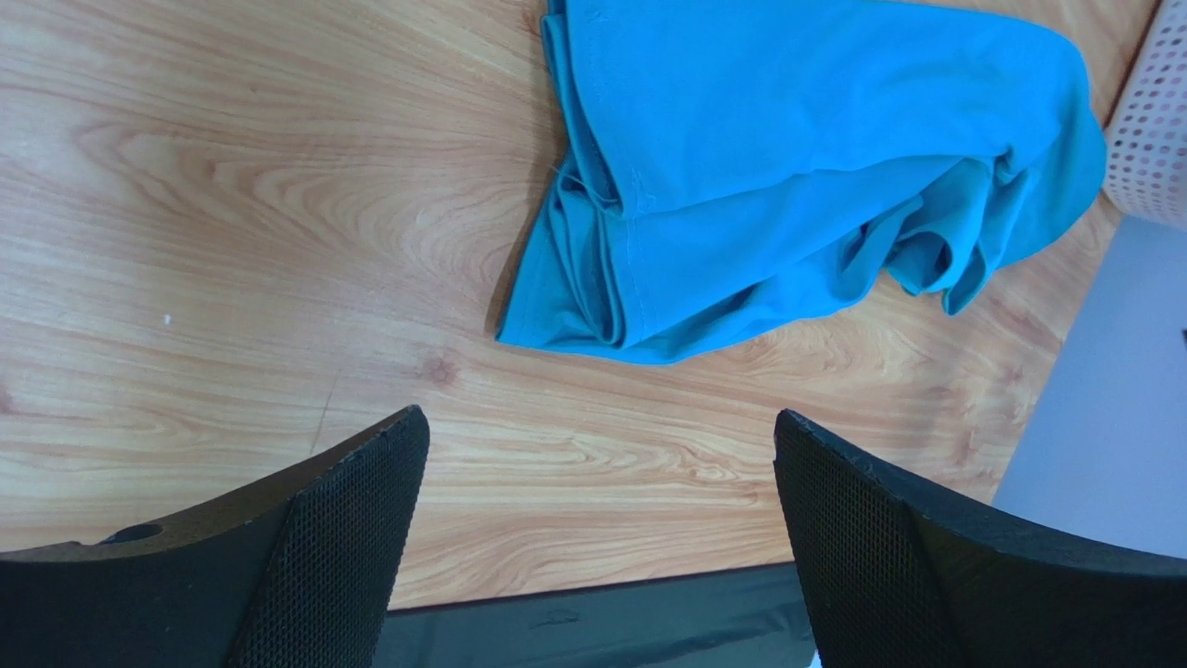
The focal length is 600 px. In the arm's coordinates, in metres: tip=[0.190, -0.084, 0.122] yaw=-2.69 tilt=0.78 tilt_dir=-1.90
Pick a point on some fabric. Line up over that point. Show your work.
Fabric: pixel (822, 140)
Where the gripper would land: (431, 303)
Offset right in the picture ~ 0.218 m
Offset up in the picture ~ 0.061 m
Picture right, in the arm's axes = (cos(yaw), sin(yaw)) = (cos(-2.69), sin(-2.69)) = (-0.900, -0.436)
Picture up, in the arm's axes = (-sin(yaw), cos(yaw)) = (0.436, -0.900)
Move = offset right * picture right + offset up * picture up = 0.218 * (-0.900, -0.436) + 0.061 * (0.436, -0.900) = (-0.170, -0.150) m
New position = tip + move = (0.190, -0.084) + (-0.170, -0.150) = (0.020, -0.234) m
Distance to move = sqrt((-0.170)**2 + (-0.150)**2) = 0.227 m
Lined up before the move (within 0.02 m)? 0.227 >= 0.02, so no
